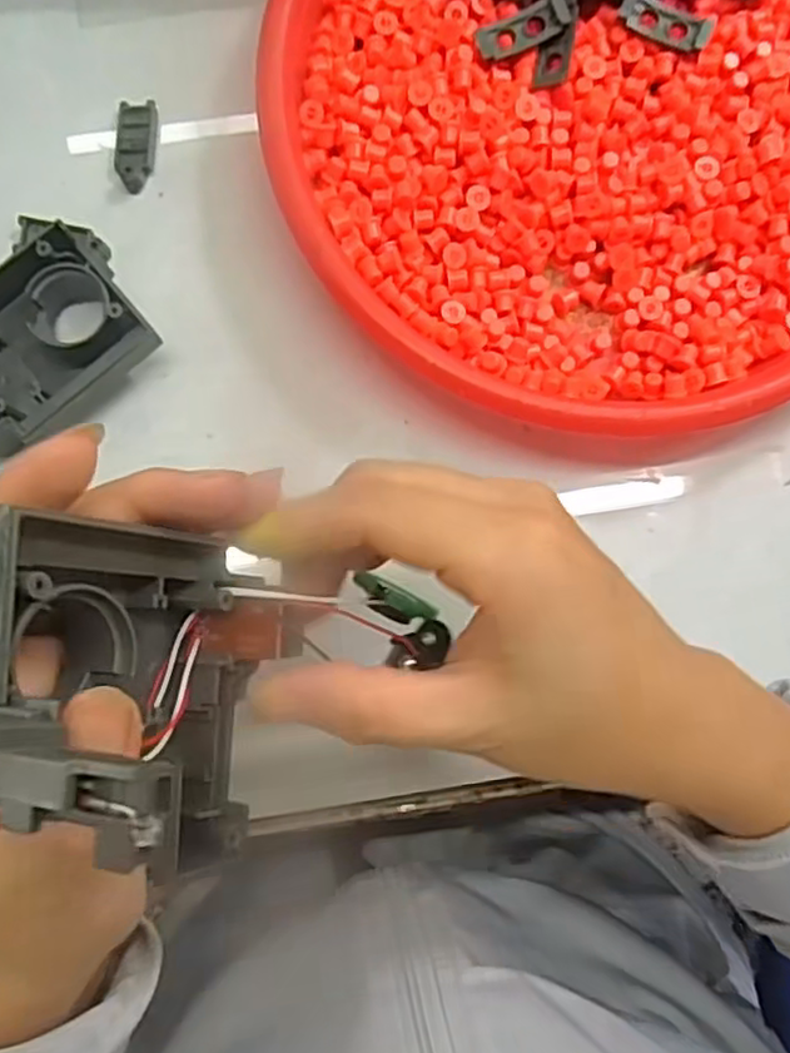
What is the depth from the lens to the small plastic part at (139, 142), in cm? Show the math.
Edges: (140, 103), (132, 195)
Real size across the line of sight ≈ 3.7 cm
Size in pixels = √((140 − 132)² + (195 − 103)²) = 92 px
Focal length ≈ 790 px
Distance = focal length × real size / size in pixels = 790 × 3.7 / 92 = 31.8 cm
